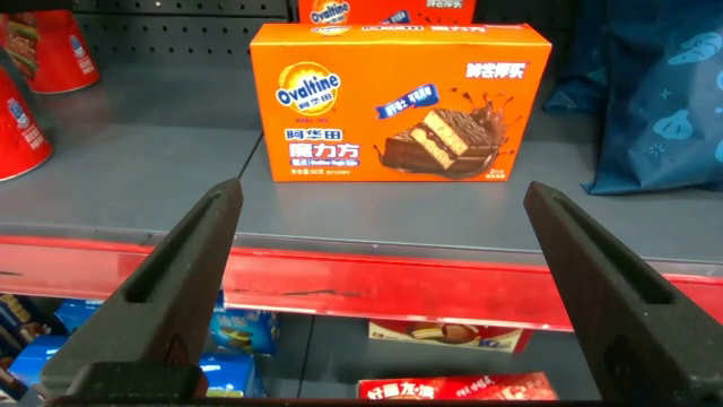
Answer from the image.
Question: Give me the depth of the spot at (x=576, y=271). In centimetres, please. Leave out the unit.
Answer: 9.5

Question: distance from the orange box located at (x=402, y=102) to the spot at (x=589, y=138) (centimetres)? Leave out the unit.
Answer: 21.8

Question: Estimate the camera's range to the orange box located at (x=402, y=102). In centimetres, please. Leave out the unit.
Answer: 24.6

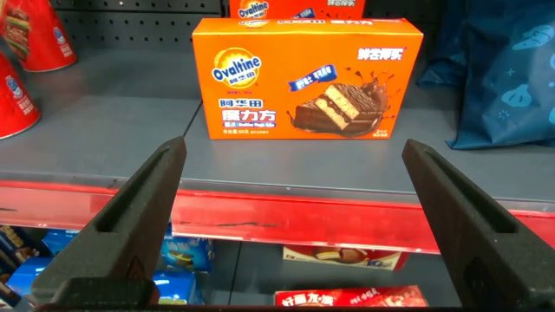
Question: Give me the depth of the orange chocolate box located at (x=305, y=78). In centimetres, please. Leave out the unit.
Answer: 24.6

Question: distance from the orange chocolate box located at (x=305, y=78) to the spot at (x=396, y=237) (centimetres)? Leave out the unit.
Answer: 15.6

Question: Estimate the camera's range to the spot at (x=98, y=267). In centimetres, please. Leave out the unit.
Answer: 6.2

